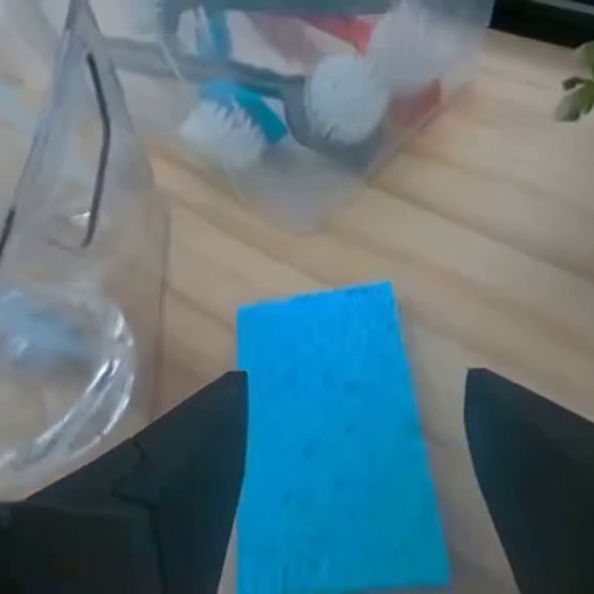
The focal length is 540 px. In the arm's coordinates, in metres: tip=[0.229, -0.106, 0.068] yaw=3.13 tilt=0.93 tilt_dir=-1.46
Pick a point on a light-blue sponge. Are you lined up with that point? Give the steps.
Light-blue sponge: pixel (339, 518)
Spot straight below the gripper: (383, 478)
Error right in the picture: about -0.014 m
Error up in the picture: about -0.011 m
Picture right, in the arm's axes = (cos(yaw), sin(yaw)) = (cos(3.13), sin(3.13)) = (-1.000, 0.012)
Picture up, in the arm's axes = (-sin(yaw), cos(yaw)) = (-0.012, -1.000)
Move = error right * picture right + error up * picture up = -0.014 * (-1.000, 0.012) + (-0.011) * (-0.012, -1.000) = (0.014, 0.011) m
Goal = tip + move = (0.229, -0.106) + (0.014, 0.011) = (0.243, -0.095) m
Distance to move = sqrt(0.014^2 + 0.011^2) = 0.018 m
Lined up (within 0.02 m)? 0.018 < 0.02, so yes
